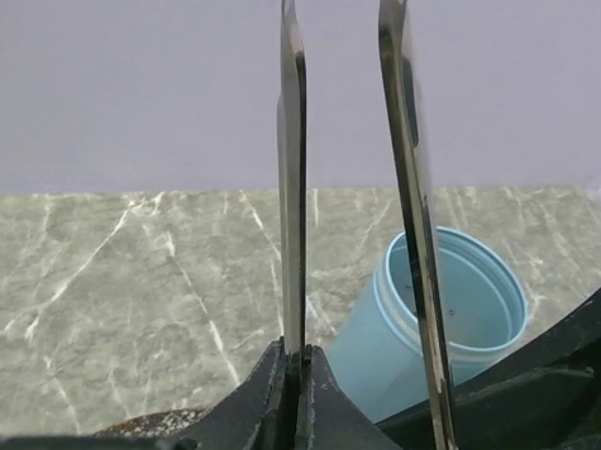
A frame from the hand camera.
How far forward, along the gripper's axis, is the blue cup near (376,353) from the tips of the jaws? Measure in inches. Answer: Still 4.1 inches.
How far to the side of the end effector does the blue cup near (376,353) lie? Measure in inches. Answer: Roughly 1.7 inches to the right.
